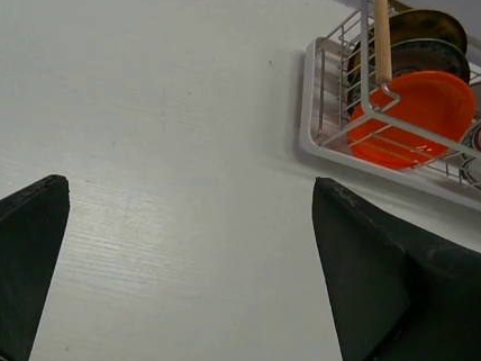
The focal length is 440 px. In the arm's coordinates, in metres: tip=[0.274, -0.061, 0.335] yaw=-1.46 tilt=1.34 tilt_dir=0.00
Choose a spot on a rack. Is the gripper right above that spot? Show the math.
Rack: pixel (380, 26)
Spot straight below the gripper: (63, 285)
Gap right in the image ≈ 0.266 m
Gap up in the image ≈ 0.252 m
Image right, in the arm's axes = (cos(yaw), sin(yaw)) = (cos(-1.46), sin(-1.46)) = (0.111, -0.994)
Image up, in the arm's axes = (-sin(yaw), cos(yaw)) = (0.994, 0.111)
Move = gap right × image right + gap up × image up = 0.266 × (0.111, -0.994) + 0.252 × (0.994, 0.111) = (0.280, -0.236) m
New position = tip + move = (0.274, -0.061) + (0.280, -0.236) = (0.554, -0.297) m
Length of the move = √(0.280² + (-0.236)²) = 0.366 m
Lined up (within 0.02 m)? 0.366 ≥ 0.02, so no
